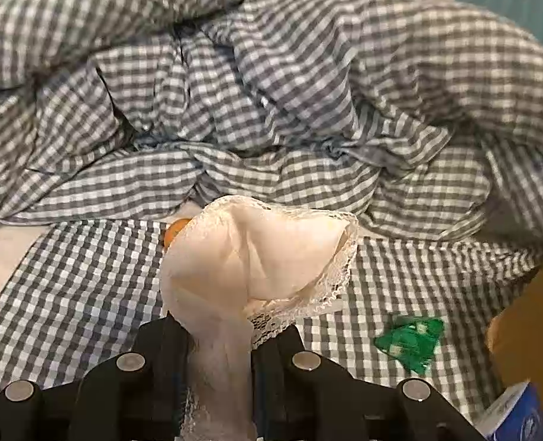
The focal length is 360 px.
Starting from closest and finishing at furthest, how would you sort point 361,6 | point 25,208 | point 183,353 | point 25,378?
point 183,353
point 25,378
point 361,6
point 25,208

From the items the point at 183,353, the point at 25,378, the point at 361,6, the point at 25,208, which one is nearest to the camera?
the point at 183,353

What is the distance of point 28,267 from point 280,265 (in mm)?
413

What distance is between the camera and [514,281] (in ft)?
1.483

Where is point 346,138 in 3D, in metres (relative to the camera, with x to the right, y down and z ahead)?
(0.098, -0.103, 0.453)

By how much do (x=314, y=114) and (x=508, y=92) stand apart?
0.247 m

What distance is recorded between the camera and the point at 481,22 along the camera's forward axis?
321mm

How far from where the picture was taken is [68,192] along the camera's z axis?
43.2 cm

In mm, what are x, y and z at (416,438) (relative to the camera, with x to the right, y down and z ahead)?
(29, 41, 57)

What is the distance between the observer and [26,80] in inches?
12.88

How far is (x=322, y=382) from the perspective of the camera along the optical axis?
0.076m

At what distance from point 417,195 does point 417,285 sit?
0.402ft

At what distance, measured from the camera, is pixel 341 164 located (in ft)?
1.585

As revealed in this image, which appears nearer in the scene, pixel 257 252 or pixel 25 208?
pixel 257 252

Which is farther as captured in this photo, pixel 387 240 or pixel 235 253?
pixel 387 240

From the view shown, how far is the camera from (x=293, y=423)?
68 millimetres

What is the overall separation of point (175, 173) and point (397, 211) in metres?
0.314

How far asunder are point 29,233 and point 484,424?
2.022 feet

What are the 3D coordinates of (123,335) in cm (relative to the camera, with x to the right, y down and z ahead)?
(-15.2, 12.4, 35.1)

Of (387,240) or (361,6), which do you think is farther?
(387,240)

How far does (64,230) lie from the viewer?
16.92 inches

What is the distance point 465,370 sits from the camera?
35.5cm

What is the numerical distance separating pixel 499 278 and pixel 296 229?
0.510m
